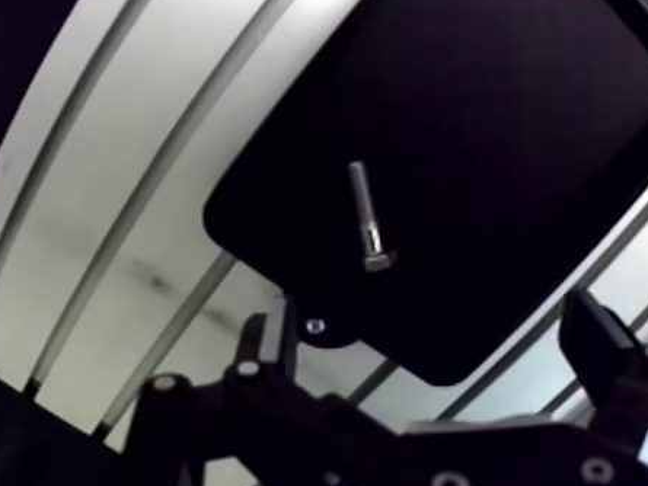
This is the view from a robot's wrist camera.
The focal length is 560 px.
Give the depth of the flat black tray at (522, 143) relative to the camera.
23.2 cm.
Roughly how far is the flat black tray at (522, 143) from the spot at pixel (632, 329) in the actual scene?
13.7 cm.
How much more depth does the spot at pixel (542, 358) have than the spot at pixel (631, 205)?
5.6 cm.
Could you figure out which of the spot at pixel (546, 341) and the spot at pixel (472, 105) is farther away?
The spot at pixel (546, 341).
How much distance lies between the spot at pixel (542, 358) and the spot at pixel (472, 105), point to point?
14.6 cm.
